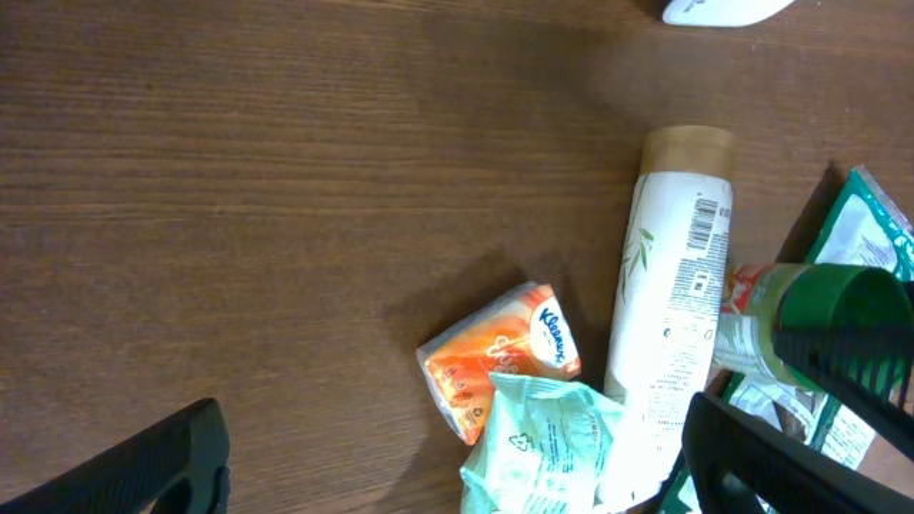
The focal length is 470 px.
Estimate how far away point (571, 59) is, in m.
0.270
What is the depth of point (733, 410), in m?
0.086
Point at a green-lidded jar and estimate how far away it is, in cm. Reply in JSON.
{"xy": [826, 297], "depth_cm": 22.1}
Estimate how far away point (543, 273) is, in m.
0.264
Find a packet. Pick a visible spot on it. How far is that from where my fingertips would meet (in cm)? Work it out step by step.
Where the fingertips would meet: pixel (453, 422), depth ≈ 9.5 cm
Packet: pixel (511, 340), depth ≈ 22.6 cm
Forward = object depth − fingertip depth = 22.6 − 9.5 = 13.1 cm
Right of the fingertips ≈ 2.7 cm
Down from the fingertips ≈ 0.6 cm
Total distance = √(forward² + right² + down²) = √(13.1² + 2.7² + 0.6²) = 13.4 cm
